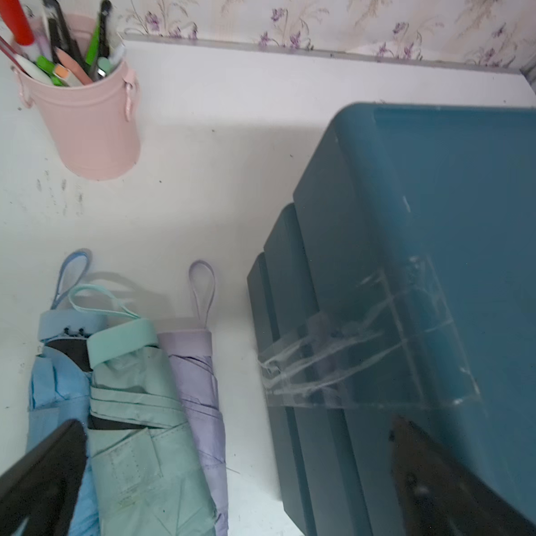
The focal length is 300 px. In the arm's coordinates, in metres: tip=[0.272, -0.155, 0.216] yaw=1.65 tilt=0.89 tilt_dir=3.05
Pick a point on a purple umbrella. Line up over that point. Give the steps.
Purple umbrella: pixel (199, 394)
Where the gripper would land: (200, 414)
Offset right in the picture ≈ -0.002 m
Offset up in the picture ≈ 0.014 m
Picture right, in the arm's axes = (cos(yaw), sin(yaw)) = (cos(1.65), sin(1.65)) = (-0.079, 0.997)
Picture up, in the arm's axes = (-sin(yaw), cos(yaw)) = (-0.997, -0.079)
Move = offset right × picture right + offset up × picture up = -0.002 × (-0.079, 0.997) + 0.014 × (-0.997, -0.079) = (-0.014, -0.003) m
New position = tip + move = (0.272, -0.155) + (-0.014, -0.003) = (0.258, -0.158) m
Length of the move = √((-0.014)² + (-0.003)²) = 0.014 m
Lined up before the move (within 0.02 m)? 0.014 < 0.02, so yes
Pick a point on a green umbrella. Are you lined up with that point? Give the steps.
Green umbrella: pixel (137, 416)
Where the gripper would land: (200, 414)
Offset right in the picture ≈ -0.047 m
Offset up in the picture ≈ 0.000 m
Picture right, in the arm's axes = (cos(yaw), sin(yaw)) = (cos(1.65), sin(1.65)) = (-0.079, 0.997)
Picture up, in the arm's axes = (-sin(yaw), cos(yaw)) = (-0.997, -0.079)
Move = offset right × picture right + offset up × picture up = -0.047 × (-0.079, 0.997) + 0.000 × (-0.997, -0.079) = (0.004, -0.047) m
New position = tip + move = (0.272, -0.155) + (0.004, -0.047) = (0.276, -0.202) m
Length of the move = √(0.004² + (-0.047)²) = 0.047 m
Lined up (within 0.02 m)? 0.047 ≥ 0.02, so no
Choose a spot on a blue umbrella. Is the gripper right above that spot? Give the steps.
Blue umbrella: pixel (53, 394)
Where the gripper would land: (200, 414)
Offset right in the picture ≈ -0.113 m
Offset up in the picture ≈ 0.014 m
Picture right, in the arm's axes = (cos(yaw), sin(yaw)) = (cos(1.65), sin(1.65)) = (-0.079, 0.997)
Picture up, in the arm's axes = (-sin(yaw), cos(yaw)) = (-0.997, -0.079)
Move = offset right × picture right + offset up × picture up = -0.113 × (-0.079, 0.997) + 0.014 × (-0.997, -0.079) = (-0.005, -0.114) m
New position = tip + move = (0.272, -0.155) + (-0.005, -0.114) = (0.267, -0.269) m
Length of the move = √((-0.005)² + (-0.114)²) = 0.114 m
Lined up (within 0.02 m)? 0.114 ≥ 0.02, so no
